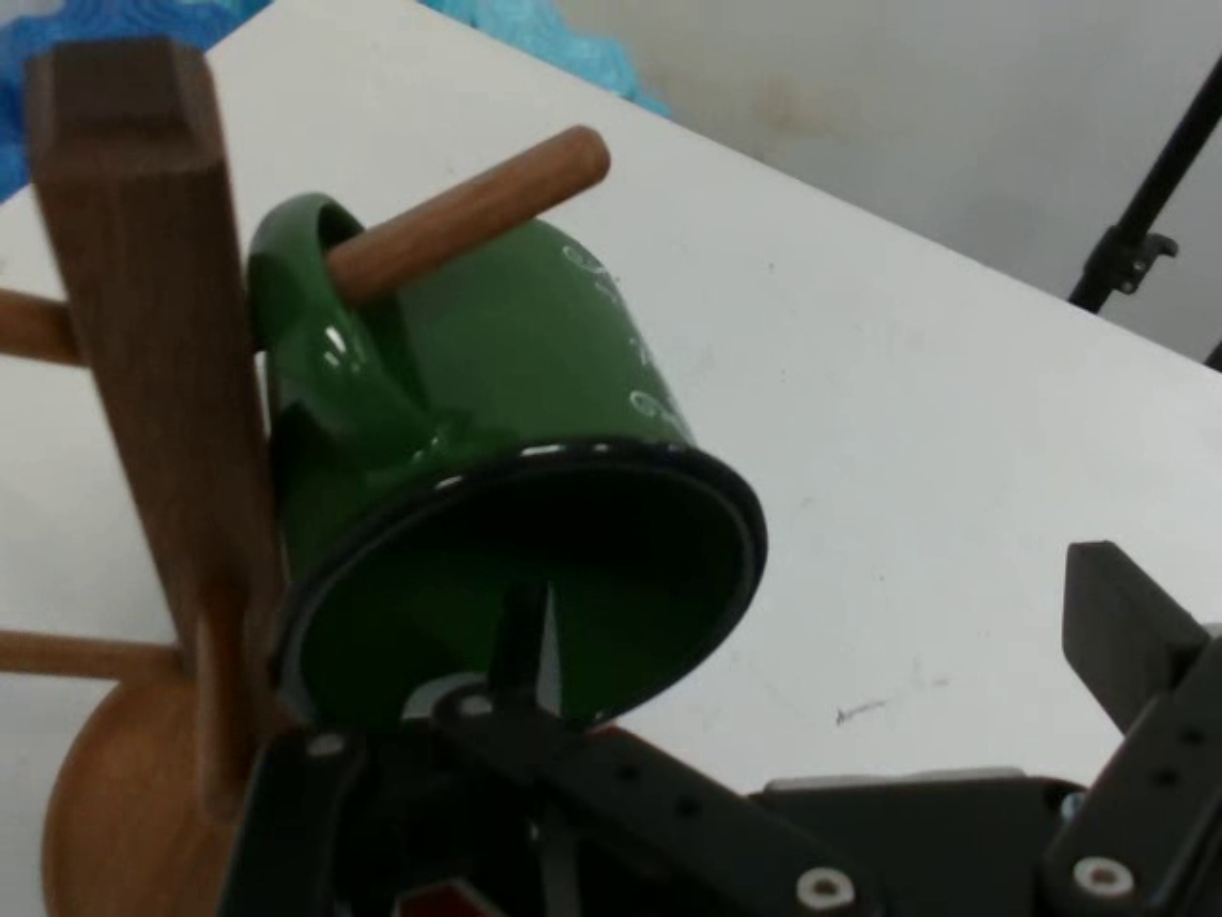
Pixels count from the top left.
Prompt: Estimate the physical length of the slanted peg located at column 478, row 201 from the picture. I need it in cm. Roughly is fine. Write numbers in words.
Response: four centimetres

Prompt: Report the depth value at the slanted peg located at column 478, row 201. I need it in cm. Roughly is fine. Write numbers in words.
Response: seventeen centimetres

